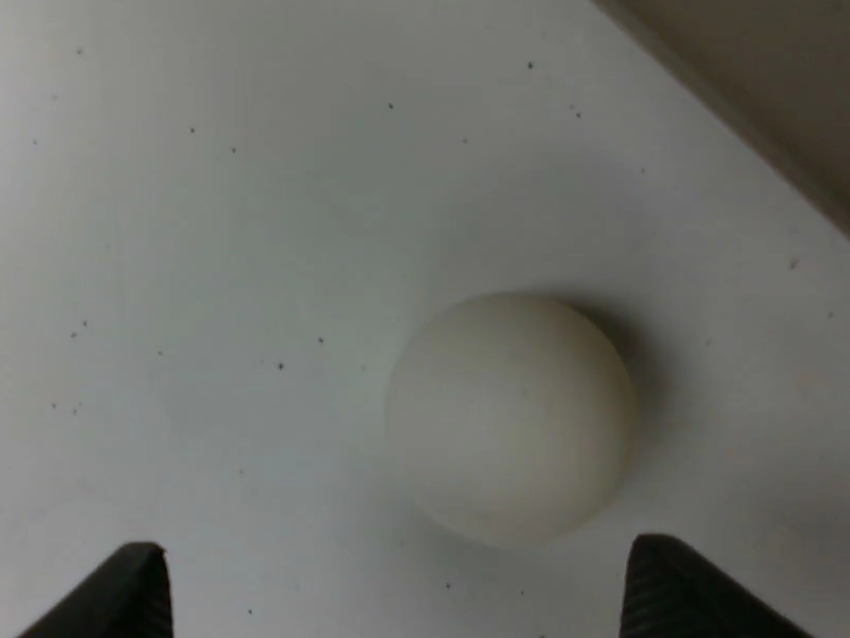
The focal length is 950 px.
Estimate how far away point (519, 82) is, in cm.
16.3
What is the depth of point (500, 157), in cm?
16.5
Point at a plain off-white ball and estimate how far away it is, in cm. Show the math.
Location: (512, 400)
Endpoints: (488, 543), (529, 296)
Size in pixels = √((529 − 488)² + (543 − 296)²) = 250 px
True size ≈ 3.9 cm
Depth = focal length × true size / size in pixels = 950 × 3.9 / 250 = 14.8 cm
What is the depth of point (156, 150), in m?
0.16
